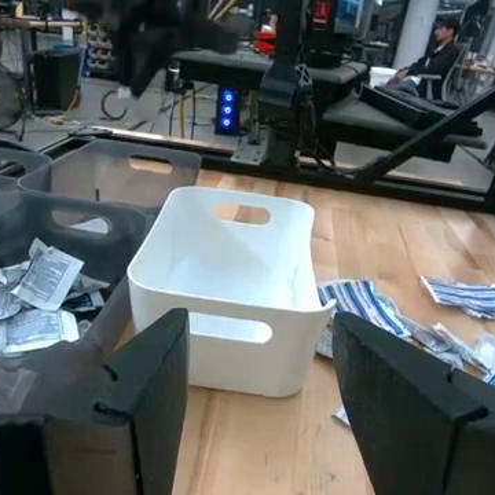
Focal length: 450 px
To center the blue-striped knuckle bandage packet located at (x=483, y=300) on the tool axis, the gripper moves 26.1 cm to the right and 15.2 cm down.
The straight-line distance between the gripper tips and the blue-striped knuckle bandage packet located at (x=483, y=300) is 44.3 cm.
